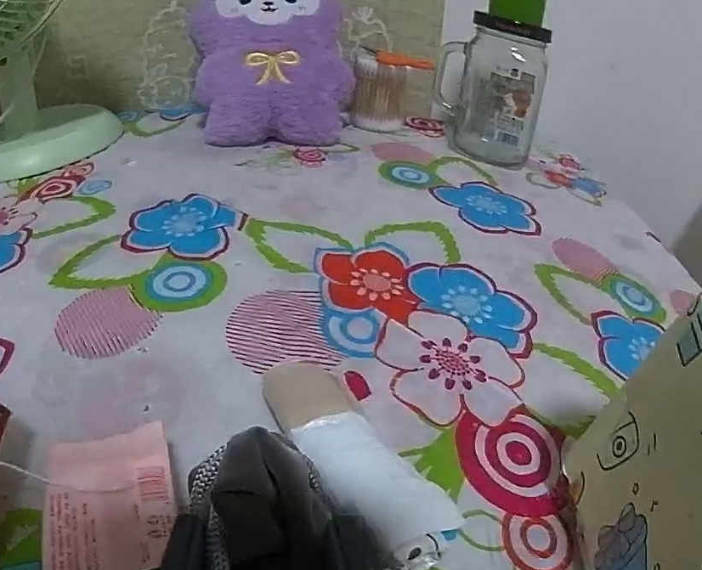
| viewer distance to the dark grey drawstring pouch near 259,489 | 10.7 cm |
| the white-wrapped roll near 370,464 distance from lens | 15.9 cm |
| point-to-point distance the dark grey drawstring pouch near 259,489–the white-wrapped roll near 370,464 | 6.0 cm |
